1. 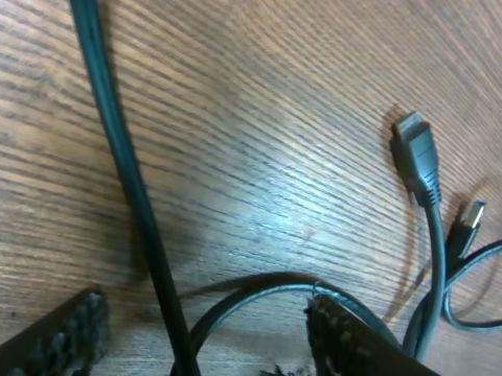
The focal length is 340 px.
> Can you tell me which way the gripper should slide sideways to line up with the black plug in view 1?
Right.
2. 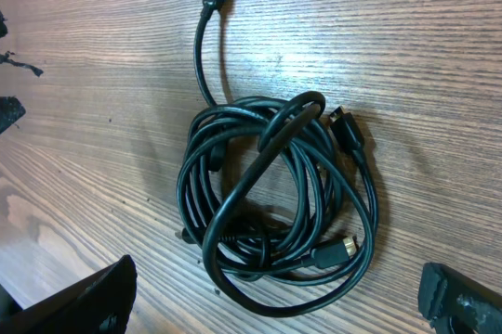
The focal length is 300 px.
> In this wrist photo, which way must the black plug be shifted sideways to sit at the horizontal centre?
Left.
